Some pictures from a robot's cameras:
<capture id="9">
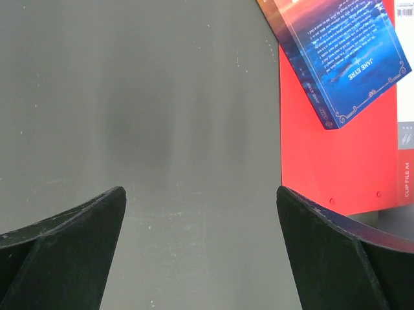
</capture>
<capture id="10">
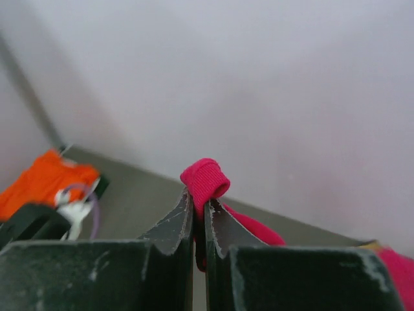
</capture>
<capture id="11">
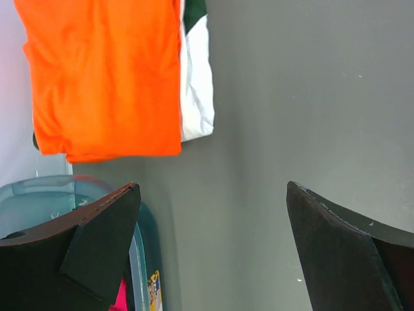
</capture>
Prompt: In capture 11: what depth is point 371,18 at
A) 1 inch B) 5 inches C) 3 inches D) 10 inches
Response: D)

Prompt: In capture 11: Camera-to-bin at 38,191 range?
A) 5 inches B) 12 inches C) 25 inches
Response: B)

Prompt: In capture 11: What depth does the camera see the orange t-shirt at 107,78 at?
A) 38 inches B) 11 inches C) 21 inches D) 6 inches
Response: B)

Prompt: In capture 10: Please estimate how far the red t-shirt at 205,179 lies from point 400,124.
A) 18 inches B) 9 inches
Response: A)

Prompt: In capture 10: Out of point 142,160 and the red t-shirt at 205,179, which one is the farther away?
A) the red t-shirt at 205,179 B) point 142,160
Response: B)

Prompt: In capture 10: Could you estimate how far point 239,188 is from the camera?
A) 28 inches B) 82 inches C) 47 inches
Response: A)

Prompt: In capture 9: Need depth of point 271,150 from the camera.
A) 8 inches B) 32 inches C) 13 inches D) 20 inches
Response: C)

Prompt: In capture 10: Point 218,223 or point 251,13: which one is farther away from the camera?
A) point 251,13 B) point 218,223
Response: A)

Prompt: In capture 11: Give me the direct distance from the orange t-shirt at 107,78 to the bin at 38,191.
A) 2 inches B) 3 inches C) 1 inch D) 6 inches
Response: D)

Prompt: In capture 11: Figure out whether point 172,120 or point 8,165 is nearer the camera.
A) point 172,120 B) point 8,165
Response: A)

